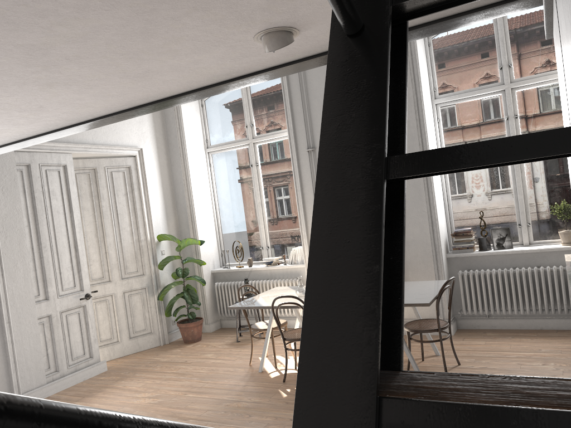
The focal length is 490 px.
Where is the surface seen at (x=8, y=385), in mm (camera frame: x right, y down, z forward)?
(-2946, 1785, 5262)

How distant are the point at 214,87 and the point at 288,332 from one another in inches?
135

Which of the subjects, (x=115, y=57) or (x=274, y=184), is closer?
(x=115, y=57)

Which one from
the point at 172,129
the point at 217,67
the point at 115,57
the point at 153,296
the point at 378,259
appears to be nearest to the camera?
the point at 378,259

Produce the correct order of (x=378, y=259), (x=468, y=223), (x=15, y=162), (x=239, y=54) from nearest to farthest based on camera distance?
(x=378, y=259) → (x=239, y=54) → (x=15, y=162) → (x=468, y=223)

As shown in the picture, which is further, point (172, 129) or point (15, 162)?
point (172, 129)

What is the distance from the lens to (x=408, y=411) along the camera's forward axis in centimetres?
42

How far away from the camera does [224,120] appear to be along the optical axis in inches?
311

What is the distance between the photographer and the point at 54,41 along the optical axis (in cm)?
171

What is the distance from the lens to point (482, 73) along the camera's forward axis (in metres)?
6.06

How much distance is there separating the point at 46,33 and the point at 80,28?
0.12 metres

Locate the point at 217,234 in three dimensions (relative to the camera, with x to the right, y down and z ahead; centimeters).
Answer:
(-112, 26, 809)

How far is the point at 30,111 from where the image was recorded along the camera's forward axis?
8.54 feet

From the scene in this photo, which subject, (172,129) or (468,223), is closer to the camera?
(468,223)

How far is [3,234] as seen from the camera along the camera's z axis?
5.38m

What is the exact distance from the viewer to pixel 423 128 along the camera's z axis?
5.94 m

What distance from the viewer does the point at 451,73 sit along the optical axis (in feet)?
20.4

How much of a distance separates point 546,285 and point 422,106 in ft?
8.28

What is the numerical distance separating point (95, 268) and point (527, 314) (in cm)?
552

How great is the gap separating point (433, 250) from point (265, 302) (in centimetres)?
215

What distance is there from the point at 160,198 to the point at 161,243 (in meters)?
0.69

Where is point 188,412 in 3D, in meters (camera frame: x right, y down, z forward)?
(-0.91, 1.82, 4.64)

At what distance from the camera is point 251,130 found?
7.63m
